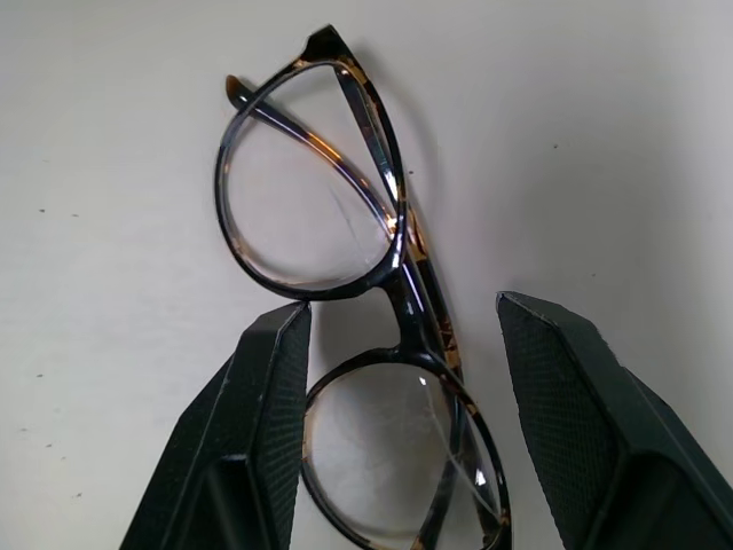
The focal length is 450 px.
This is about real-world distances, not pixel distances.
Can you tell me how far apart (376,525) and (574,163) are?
103mm

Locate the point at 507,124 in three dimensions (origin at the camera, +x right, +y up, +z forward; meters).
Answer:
(0.037, 0.038, 0.116)

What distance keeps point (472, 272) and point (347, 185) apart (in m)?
0.04

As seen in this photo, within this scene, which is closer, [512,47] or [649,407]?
[649,407]

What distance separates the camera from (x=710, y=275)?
0.388 ft

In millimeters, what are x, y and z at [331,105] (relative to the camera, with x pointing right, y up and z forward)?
(-8, 41, 112)

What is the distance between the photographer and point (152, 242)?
11.1cm

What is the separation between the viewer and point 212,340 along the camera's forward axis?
0.366ft

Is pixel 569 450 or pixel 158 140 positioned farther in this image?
pixel 158 140

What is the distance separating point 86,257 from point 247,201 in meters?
0.04

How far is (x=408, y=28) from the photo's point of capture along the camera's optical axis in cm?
11.4

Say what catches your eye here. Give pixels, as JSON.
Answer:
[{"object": "glasses", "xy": [302, 195]}]

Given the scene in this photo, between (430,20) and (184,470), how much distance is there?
0.372 feet

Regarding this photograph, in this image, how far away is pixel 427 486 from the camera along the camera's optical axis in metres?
0.11

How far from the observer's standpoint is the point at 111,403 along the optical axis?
111 mm

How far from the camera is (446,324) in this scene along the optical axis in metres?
0.11

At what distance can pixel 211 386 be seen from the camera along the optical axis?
7.0 cm
